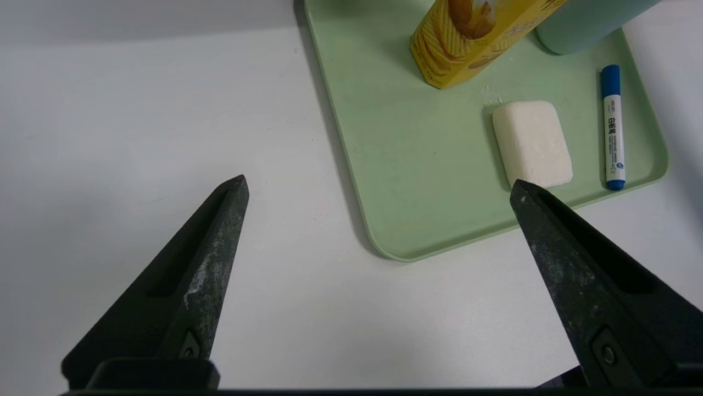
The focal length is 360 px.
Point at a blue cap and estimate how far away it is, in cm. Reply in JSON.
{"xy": [611, 70], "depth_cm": 39.5}
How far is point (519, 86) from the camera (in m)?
0.369
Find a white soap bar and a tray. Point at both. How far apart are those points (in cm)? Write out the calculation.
White soap bar: pixel (525, 120), depth ≈ 32.8 cm
Tray: pixel (416, 128), depth ≈ 32.4 cm
Gap in the image plane ≈ 10.4 cm
Depth gap = 32.8 - 32.4 = 0.4 cm
Straight-line distance = √(gap in the image plane² + depth gap²) = √(10.4² + 0.4²) = 10.4 cm
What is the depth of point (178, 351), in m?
0.070
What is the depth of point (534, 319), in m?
0.326
